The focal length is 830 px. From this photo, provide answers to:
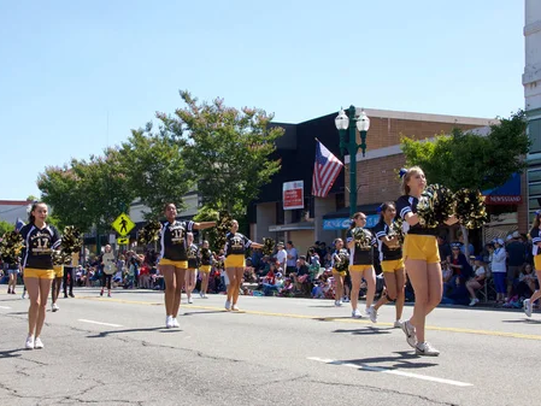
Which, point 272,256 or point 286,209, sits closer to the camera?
point 272,256

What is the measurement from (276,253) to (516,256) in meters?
13.2

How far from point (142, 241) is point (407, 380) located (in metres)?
7.01

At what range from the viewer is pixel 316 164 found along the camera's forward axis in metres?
33.9

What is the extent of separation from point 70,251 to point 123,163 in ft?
111

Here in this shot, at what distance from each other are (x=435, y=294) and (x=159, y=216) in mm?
36720

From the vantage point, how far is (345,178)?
128ft

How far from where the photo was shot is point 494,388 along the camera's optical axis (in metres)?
7.34

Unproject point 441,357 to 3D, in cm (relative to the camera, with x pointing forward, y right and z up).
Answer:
(932, 192, -173)

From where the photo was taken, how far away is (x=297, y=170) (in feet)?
140

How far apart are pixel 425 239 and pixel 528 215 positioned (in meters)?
21.0

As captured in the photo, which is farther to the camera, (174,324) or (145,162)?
(145,162)

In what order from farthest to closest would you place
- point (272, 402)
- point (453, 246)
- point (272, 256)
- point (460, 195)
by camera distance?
1. point (272, 256)
2. point (453, 246)
3. point (460, 195)
4. point (272, 402)

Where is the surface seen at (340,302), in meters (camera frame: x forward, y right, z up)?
(19.49, 1.64, -2.35)

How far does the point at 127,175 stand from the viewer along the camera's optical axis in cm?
4527

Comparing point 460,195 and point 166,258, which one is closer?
point 460,195

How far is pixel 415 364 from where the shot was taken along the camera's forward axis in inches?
346

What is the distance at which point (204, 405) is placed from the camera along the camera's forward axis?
708cm

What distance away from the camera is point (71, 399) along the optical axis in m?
7.59

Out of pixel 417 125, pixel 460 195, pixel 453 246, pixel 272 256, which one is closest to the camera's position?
pixel 460 195

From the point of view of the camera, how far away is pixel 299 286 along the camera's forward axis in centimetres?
2923

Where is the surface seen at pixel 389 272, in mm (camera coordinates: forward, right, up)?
(12914, 1856, -1088)

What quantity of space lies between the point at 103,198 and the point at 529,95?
31.2 meters
